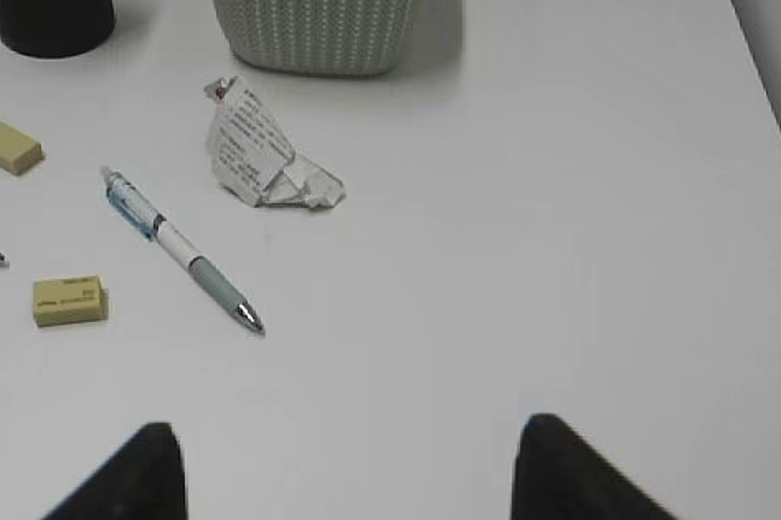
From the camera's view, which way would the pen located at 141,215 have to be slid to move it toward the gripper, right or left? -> right
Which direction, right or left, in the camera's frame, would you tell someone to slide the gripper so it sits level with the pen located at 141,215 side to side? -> left
